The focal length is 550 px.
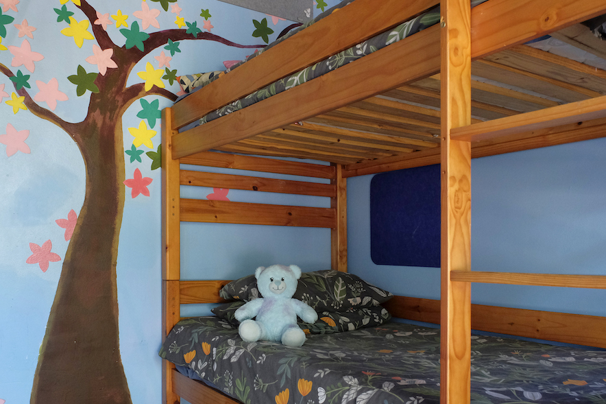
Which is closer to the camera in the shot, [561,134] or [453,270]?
[453,270]

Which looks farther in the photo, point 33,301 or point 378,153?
point 378,153

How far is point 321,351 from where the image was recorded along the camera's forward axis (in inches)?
71.8

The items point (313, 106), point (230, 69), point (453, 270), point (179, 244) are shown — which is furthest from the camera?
point (179, 244)

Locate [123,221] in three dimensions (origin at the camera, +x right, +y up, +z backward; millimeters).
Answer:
(-803, -89, -2430)

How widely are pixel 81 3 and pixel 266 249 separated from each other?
1424 millimetres

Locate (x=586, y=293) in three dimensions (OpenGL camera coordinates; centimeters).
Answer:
(103, -33, -201)

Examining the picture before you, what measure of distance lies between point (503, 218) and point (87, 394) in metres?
1.92

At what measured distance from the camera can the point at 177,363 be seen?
7.52 ft

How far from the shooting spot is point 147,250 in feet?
8.17

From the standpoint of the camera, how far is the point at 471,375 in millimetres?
1454

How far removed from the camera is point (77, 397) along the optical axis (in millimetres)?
2258

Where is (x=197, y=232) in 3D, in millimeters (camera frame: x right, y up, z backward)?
(-514, -150, -2639)

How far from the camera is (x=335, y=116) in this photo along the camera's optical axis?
6.22 ft

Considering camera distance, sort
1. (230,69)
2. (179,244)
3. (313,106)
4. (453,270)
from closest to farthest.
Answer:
(453,270), (313,106), (230,69), (179,244)

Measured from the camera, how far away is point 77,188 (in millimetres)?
2326

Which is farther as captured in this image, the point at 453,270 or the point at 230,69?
the point at 230,69

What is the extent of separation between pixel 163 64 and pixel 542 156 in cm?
172

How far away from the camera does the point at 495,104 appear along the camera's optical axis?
5.96 ft

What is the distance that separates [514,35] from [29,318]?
204cm

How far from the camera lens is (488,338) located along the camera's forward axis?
2.13m

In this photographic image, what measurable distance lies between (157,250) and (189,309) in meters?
0.32

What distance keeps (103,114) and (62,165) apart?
0.96 feet
